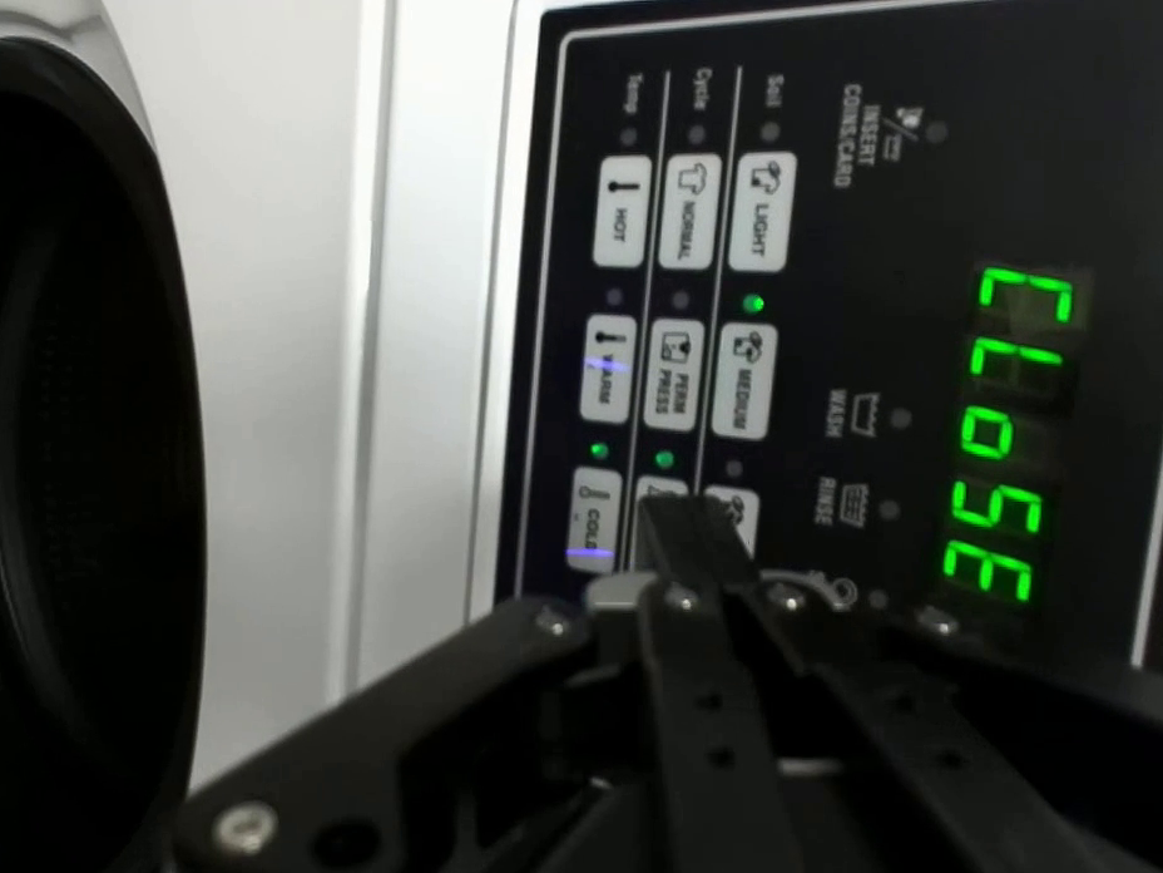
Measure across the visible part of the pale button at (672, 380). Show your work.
True span ≈ 2.5 cm
Edge pixels: (668, 429), (678, 319)
Apparent span = sqrt((678 - 668)^2 + (429 - 319)^2) = 110 px
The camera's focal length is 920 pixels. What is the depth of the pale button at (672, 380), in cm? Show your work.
Distance from the camera = focal length * true span / apparent span = 920 * 2.5 / 110 = 20.9 cm
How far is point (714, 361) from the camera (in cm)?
20.7
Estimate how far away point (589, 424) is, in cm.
22.3
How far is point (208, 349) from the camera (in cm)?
29.9
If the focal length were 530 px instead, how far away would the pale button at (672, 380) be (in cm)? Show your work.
Distance from the camera = focal length * true span / apparent span = 530 * 2.5 / 110 = 12.0 cm
